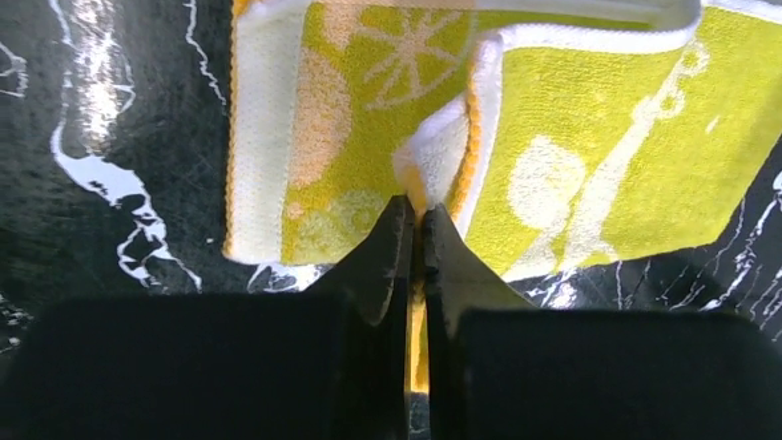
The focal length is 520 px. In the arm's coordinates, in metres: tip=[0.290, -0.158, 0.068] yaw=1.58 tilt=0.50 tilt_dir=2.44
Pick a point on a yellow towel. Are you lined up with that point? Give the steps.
Yellow towel: at (612, 129)
Going straight down, the gripper lands at: (382, 148)
Offset right in the image ≈ 0.090 m
Offset up in the image ≈ -0.002 m
Image right, in the arm's axes = (cos(yaw), sin(yaw)) = (cos(1.58), sin(1.58)) = (-0.009, 1.000)
Image up, in the arm's axes = (-sin(yaw), cos(yaw)) = (-1.000, -0.009)
Move = offset right × image right + offset up × image up = 0.090 × (-0.009, 1.000) + (-0.002) × (-1.000, -0.009) = (0.001, 0.090) m
Target = tip + move = (0.290, -0.158) + (0.001, 0.090) = (0.291, -0.068) m
Distance to move = √(0.001² + 0.090²) = 0.090 m
Lined up (within 0.02 m)? 0.090 ≥ 0.02, so no
